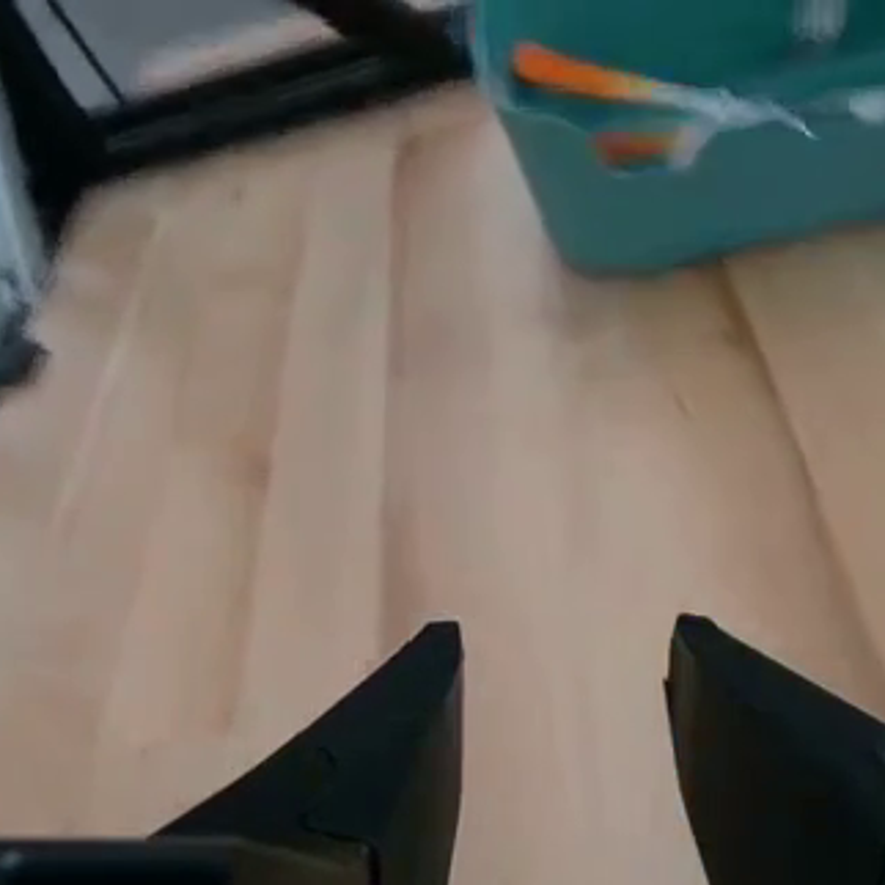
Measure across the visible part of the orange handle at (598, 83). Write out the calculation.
Real span ≈ 6.0 cm
Opposite edges: (512, 57), (646, 98)
Span in pixels = sqrt((646 - 512)^2 + (98 - 57)^2) = 140 px
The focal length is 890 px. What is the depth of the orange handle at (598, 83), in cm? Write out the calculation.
Distance from the camera = focal length * real span / span in pixels = 890 * 6.0 / 140 = 38.1 cm
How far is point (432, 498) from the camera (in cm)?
30.4
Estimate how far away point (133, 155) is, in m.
0.521
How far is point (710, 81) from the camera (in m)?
0.402
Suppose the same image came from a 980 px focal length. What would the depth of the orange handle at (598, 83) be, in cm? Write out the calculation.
Distance from the camera = focal length * real span / span in pixels = 980 * 6.0 / 140 = 42.0 cm
